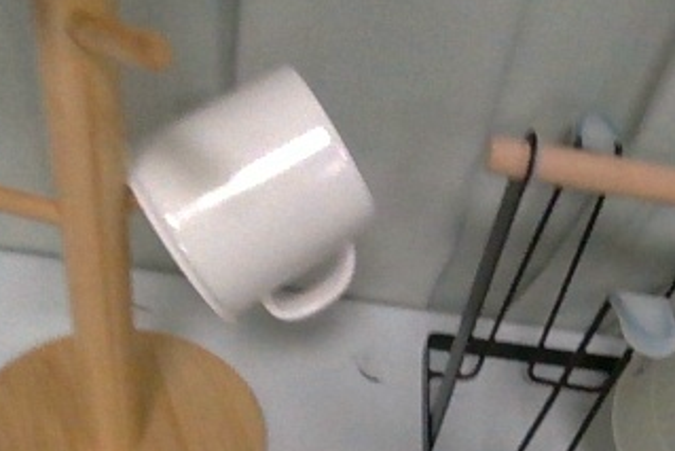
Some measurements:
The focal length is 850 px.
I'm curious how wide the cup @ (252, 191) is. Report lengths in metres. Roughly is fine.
Probably around 0.07 metres.
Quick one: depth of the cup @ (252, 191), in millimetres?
Somewhere near 272 millimetres.
